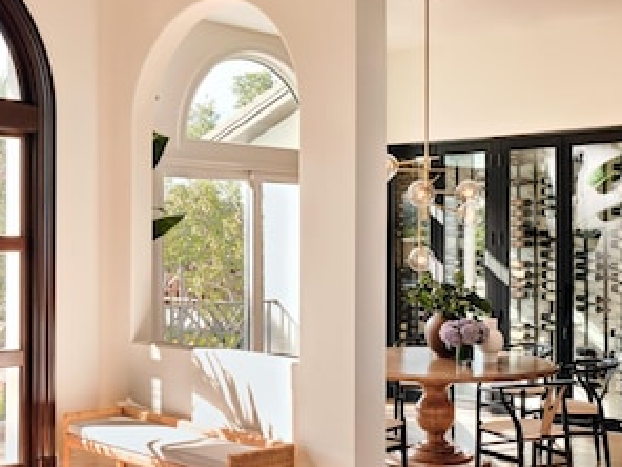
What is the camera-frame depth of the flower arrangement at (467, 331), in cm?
578.5
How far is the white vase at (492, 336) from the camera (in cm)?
601.4
